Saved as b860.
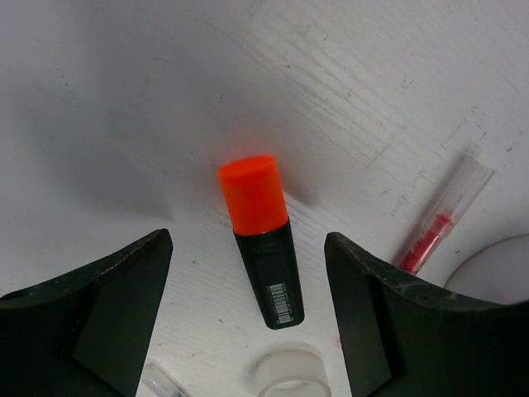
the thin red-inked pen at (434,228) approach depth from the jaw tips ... 1.4 cm.
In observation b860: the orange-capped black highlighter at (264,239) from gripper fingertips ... 0.9 cm.
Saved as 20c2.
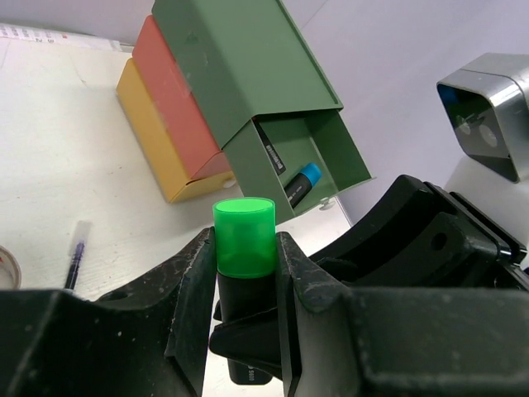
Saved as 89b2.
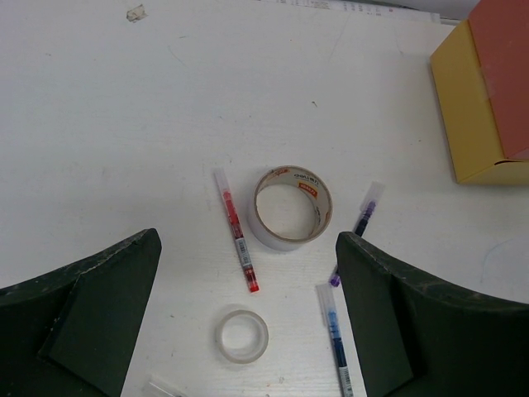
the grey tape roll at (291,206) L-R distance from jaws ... Right 4.2 cm.
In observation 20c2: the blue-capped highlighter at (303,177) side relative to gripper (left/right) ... Right.
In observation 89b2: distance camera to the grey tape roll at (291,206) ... 37.7 cm.
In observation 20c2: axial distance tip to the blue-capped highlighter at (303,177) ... 20.9 cm.
